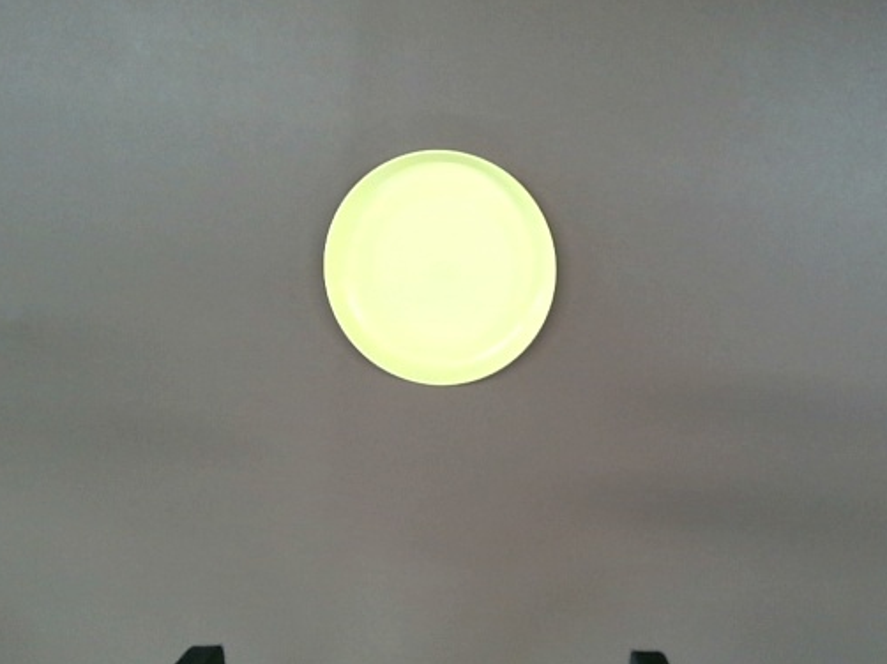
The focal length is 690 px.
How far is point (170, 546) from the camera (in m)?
0.651
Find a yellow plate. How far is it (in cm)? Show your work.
Pixel: (442, 267)
Opposite edges: (439, 150), (439, 384)
Apparent size = 384 - 150 = 234 px
True size: about 18.7 cm
Depth = focal length * true size / apparent size = 690 * 18.7 / 234 = 55.1 cm
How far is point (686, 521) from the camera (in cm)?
63.3
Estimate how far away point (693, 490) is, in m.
0.623
